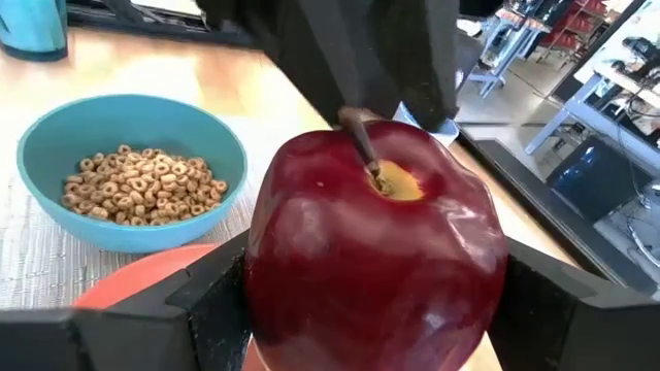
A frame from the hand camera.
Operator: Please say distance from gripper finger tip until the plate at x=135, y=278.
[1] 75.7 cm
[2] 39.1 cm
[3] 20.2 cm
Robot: [3]
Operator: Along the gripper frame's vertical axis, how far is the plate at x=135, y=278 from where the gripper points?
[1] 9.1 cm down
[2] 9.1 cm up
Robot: [1]
